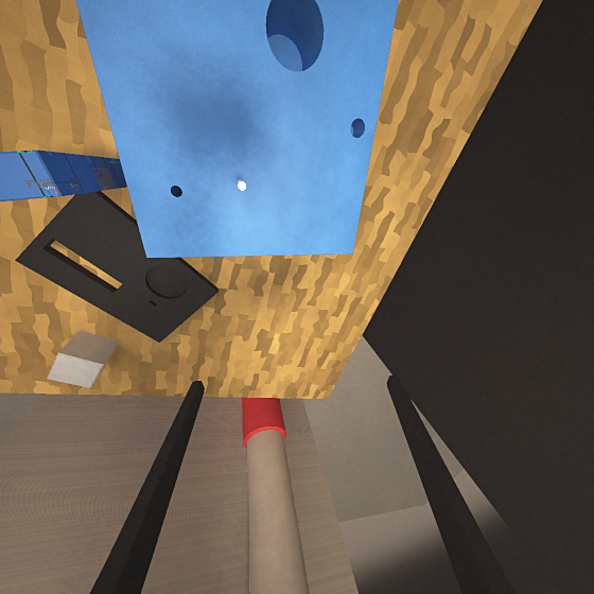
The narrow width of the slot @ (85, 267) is 1.6cm.
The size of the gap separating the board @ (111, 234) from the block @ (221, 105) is 0.7cm.
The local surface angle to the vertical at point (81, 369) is 90 degrees.
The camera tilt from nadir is 32 degrees.
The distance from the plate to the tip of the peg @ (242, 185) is 5.3cm.
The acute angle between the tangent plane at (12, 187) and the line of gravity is 90 degrees.
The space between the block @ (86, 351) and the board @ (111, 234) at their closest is 3.9cm.
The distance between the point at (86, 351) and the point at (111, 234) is 14.8cm.
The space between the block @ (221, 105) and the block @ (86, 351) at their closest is 16.5cm.
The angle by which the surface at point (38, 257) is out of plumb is 90 degrees.
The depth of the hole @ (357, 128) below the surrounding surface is 2.2cm.
